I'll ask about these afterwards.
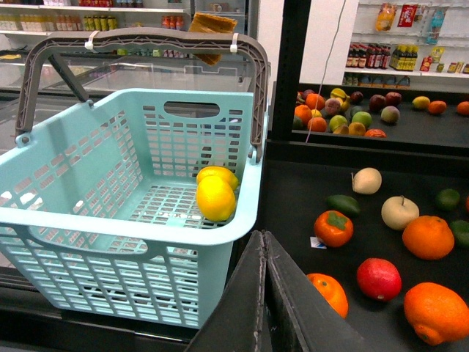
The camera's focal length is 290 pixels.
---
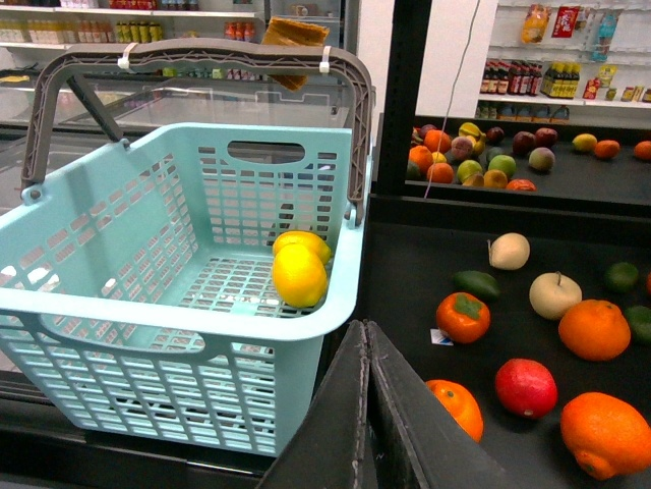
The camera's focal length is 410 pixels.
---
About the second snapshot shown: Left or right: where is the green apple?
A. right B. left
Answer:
A
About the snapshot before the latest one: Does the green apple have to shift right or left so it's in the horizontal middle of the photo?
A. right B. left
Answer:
B
